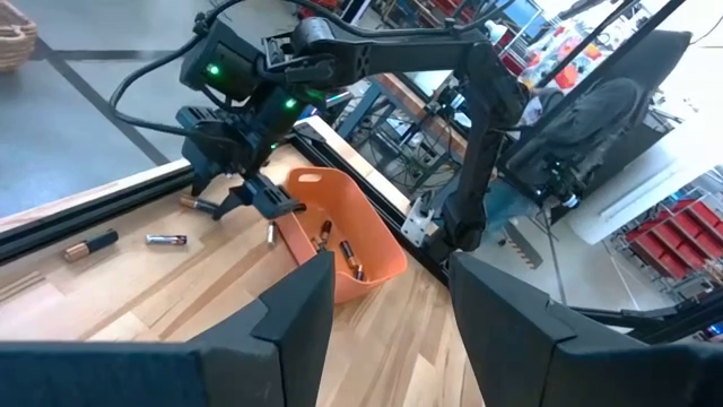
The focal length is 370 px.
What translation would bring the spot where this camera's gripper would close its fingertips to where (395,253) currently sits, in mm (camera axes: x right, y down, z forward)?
(39, 53, 453)

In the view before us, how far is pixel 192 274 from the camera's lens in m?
0.415

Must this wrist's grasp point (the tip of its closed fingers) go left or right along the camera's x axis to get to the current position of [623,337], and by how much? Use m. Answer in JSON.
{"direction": "right", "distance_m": 0.033}

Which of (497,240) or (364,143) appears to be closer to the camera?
(364,143)

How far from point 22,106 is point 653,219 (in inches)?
259.74

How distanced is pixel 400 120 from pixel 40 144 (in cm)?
226.0

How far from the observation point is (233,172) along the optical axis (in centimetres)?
41.7

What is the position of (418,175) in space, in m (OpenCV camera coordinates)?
(0.451, -0.256, 3.027)

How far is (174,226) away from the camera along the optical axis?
1.446ft

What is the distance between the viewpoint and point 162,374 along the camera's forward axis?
1.38 inches

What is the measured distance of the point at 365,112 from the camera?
181.4 cm

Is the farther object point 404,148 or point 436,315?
point 404,148

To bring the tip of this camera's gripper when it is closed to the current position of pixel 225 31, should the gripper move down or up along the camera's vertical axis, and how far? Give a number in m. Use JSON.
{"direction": "up", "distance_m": 0.188}

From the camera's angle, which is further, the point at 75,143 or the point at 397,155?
the point at 397,155

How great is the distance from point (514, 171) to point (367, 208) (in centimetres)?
140.7

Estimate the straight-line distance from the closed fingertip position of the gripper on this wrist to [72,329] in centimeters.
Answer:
34.1

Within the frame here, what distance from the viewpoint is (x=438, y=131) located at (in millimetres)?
1702

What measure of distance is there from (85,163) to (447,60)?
153.1cm

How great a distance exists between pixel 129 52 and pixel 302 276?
8.302 ft

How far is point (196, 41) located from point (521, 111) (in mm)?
398

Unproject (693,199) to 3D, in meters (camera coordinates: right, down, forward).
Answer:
(4.347, -0.097, 4.779)

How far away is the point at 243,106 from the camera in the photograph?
16.31 inches

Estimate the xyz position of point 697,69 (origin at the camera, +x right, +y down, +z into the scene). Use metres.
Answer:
(3.866, -1.590, 4.201)

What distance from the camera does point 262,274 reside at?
47.4 centimetres

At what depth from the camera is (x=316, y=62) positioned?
36.7cm

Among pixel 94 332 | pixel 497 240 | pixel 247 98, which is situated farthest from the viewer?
pixel 497 240

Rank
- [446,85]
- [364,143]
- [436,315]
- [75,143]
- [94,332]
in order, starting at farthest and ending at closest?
[364,143] → [446,85] → [75,143] → [436,315] → [94,332]
